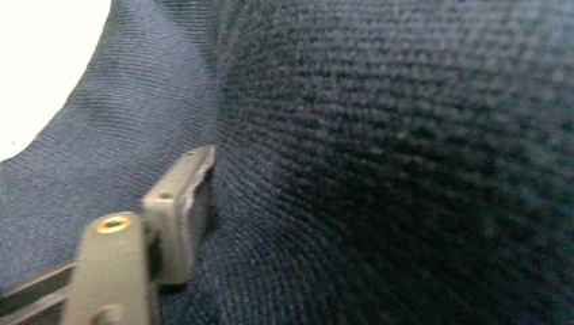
The range from the camera to the surface at (221, 247) is 88 mm.
The distance separating the surface at (31, 226) and the surface at (221, 247) is roughly 90 mm.
Judging by eye, the surface at (251, 270) is 79 mm from the camera.
The actual distance between the surface at (224, 199) and the surface at (57, 153) is close to 101 mm.
